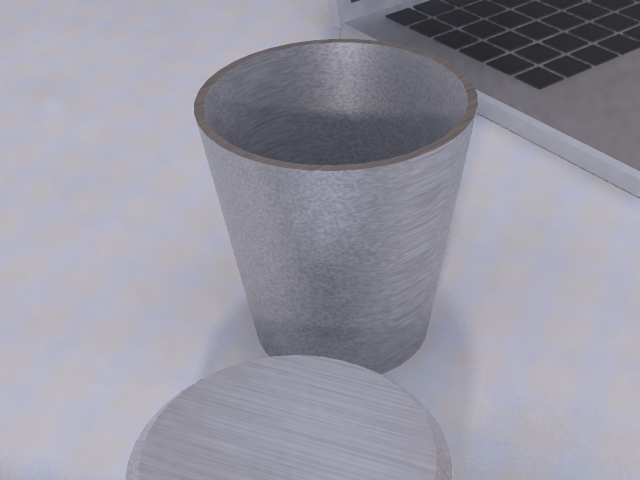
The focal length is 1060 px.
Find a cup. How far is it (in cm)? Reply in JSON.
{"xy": [338, 224], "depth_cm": 30.0}
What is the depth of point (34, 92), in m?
0.529
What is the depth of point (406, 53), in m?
0.349
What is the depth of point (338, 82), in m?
0.361
